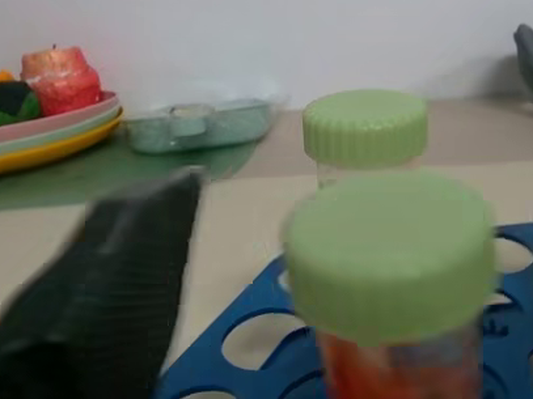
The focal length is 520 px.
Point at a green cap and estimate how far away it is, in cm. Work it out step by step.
Position in the image: (390, 249)
Edges: (288, 271), (492, 244)
Size in the image = sqrt((492 - 288)^2 + (271 - 244)^2) = 206 px
Physical size ≈ 3.2 cm
Distance = focal length * physical size / size in the image = 520 * 3.2 / 206 = 8.1 cm
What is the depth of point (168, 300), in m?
0.081
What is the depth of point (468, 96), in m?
0.577
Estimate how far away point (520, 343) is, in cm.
15.3
